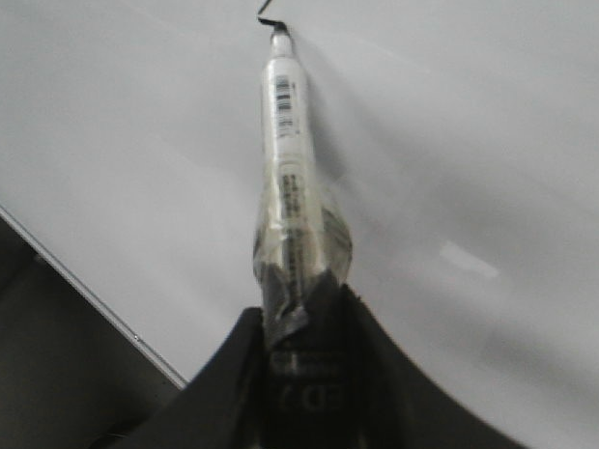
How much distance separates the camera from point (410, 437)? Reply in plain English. Point (410, 437) has a depth from the camera of 6.4 centimeters.
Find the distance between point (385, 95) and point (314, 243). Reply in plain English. Between point (385, 95) and point (314, 243), the distance is 14.3 centimeters.
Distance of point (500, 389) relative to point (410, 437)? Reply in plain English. As the crow flies, point (410, 437) to point (500, 389) is 17.9 centimeters.
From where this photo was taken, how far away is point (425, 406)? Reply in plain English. The range from the camera to point (425, 406) is 7.2 centimeters.
